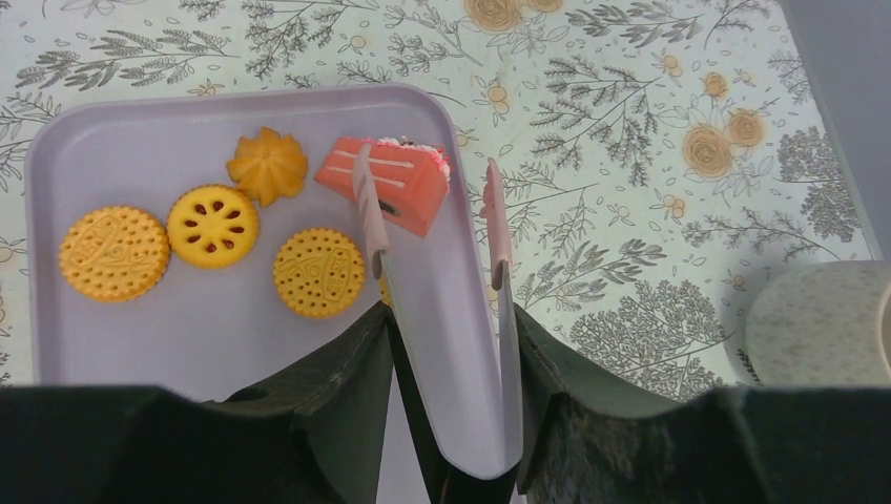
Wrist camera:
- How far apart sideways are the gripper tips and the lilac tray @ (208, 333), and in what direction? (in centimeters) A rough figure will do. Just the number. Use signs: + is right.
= -12
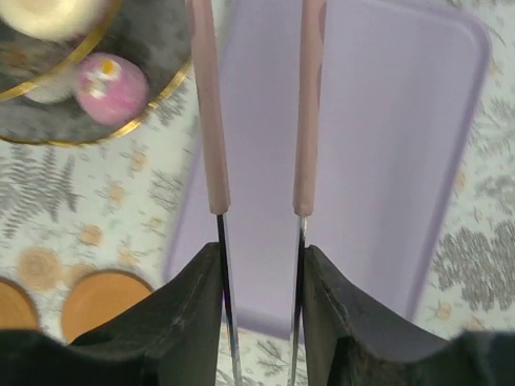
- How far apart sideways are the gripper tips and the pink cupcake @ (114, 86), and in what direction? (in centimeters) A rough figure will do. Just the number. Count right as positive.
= -12
